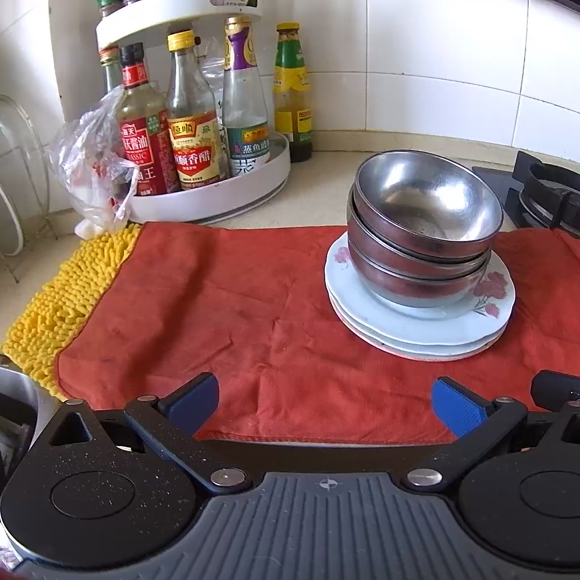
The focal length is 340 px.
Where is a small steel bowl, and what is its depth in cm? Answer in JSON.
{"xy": [407, 291], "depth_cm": 22.5}
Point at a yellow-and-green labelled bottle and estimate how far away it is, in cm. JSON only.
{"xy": [290, 91], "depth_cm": 48.2}
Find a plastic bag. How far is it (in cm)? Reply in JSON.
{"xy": [87, 159], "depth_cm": 28.6}
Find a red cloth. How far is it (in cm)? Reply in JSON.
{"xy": [238, 304], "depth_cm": 30.6}
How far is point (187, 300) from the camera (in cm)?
30.6
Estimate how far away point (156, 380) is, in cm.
24.0
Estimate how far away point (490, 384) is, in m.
0.233
